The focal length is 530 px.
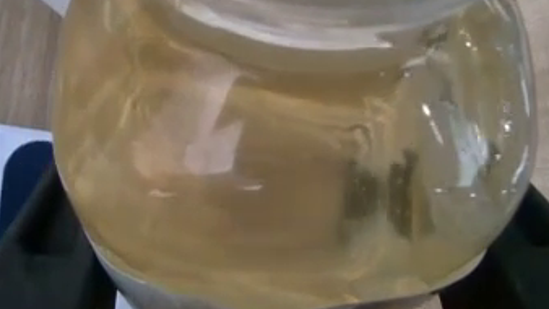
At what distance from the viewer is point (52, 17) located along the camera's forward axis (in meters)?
0.22

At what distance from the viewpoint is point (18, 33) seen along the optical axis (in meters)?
0.21

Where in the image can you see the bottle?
(291,150)

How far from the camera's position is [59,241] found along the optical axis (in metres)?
0.08

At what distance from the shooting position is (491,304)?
8.3cm
